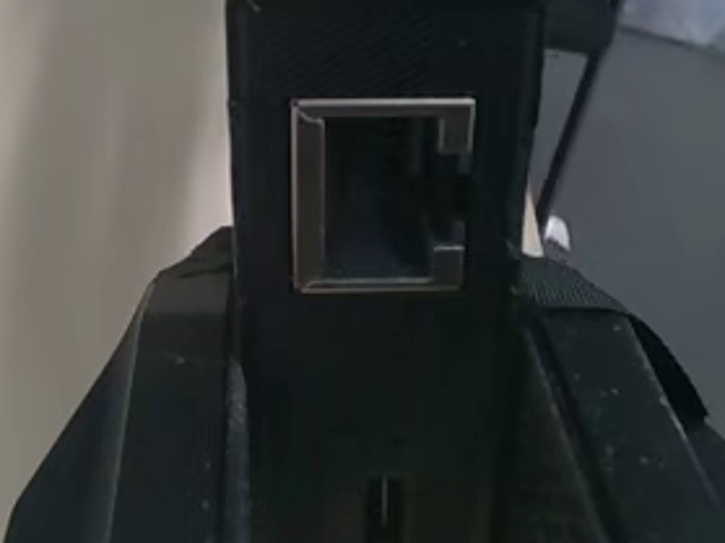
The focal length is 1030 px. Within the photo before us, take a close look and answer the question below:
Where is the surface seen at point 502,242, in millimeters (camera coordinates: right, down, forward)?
(10, -2, 75)

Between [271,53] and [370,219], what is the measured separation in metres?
0.014

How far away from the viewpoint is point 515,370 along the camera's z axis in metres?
0.078

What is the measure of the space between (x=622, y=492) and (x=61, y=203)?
0.599 ft

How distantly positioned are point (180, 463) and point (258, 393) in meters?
0.014

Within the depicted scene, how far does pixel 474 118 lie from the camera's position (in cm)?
7.2

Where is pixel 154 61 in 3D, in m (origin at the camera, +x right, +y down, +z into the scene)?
(-0.057, -0.058, 0.276)

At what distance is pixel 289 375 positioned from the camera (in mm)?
78

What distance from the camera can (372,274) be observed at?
0.247ft

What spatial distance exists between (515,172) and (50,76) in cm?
20.7

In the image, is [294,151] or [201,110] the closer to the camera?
[294,151]

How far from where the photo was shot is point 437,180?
73 mm

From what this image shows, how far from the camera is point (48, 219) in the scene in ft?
0.721

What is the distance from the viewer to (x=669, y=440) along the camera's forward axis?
0.069 metres

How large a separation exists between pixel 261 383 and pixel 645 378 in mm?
27

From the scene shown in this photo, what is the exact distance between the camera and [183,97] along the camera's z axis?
27.0 centimetres

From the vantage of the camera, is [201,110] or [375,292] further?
[201,110]

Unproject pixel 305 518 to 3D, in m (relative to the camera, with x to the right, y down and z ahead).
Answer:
(-0.005, 0.019, 0.082)

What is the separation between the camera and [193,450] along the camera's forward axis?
0.065 meters

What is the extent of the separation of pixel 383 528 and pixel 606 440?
23 mm

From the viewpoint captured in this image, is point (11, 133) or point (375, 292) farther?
point (11, 133)
